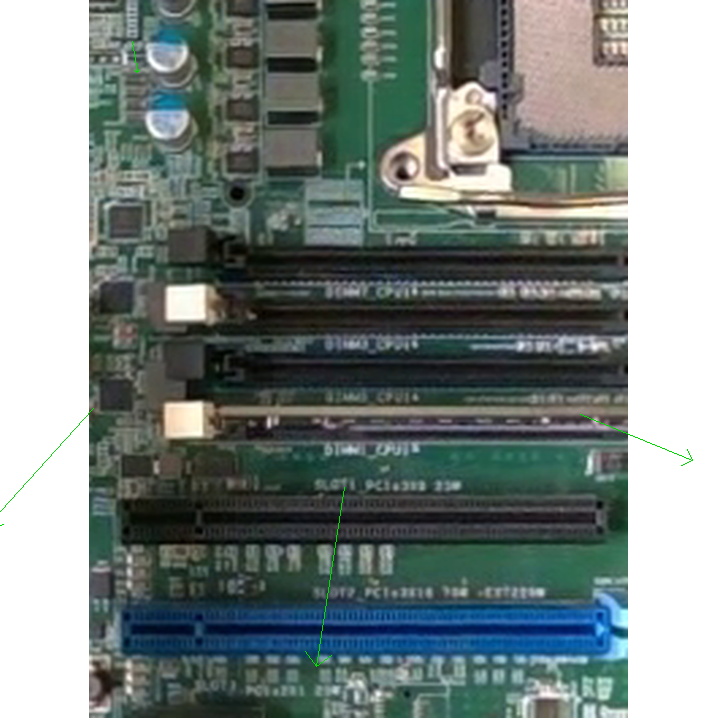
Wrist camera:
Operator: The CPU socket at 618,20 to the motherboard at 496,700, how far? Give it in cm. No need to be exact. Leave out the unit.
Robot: 13
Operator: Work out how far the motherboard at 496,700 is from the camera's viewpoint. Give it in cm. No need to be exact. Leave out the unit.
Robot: 20
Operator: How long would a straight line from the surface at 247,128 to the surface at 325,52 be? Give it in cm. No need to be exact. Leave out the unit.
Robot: 2
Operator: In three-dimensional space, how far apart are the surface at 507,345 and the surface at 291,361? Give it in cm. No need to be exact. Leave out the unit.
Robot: 4
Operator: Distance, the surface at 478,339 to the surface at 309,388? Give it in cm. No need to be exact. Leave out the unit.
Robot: 3
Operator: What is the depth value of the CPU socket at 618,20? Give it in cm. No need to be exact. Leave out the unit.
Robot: 21
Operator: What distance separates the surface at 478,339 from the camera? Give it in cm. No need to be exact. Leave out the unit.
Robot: 21
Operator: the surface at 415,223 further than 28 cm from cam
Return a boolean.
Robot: False
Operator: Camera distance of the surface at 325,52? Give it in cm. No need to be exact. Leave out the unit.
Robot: 21
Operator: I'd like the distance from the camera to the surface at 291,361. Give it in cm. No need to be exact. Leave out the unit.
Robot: 20
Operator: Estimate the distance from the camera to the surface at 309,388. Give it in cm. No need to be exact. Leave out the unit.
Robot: 20
